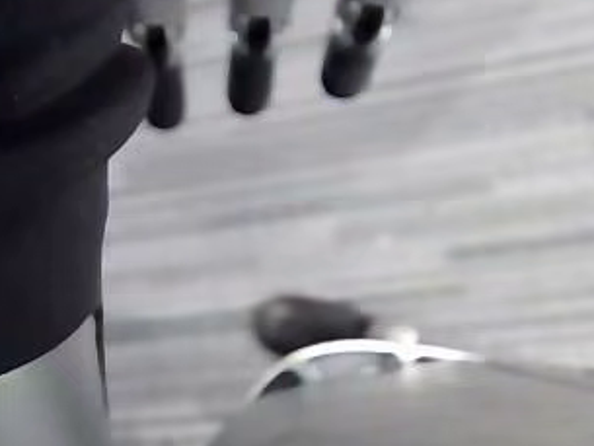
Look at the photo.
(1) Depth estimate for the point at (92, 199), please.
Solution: around 0.060 metres
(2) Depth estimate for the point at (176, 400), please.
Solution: around 0.569 metres
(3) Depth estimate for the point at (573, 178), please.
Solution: around 0.557 metres
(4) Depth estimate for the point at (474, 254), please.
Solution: around 0.558 metres
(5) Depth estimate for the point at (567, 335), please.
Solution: around 0.544 metres
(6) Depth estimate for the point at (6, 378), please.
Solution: around 0.061 metres
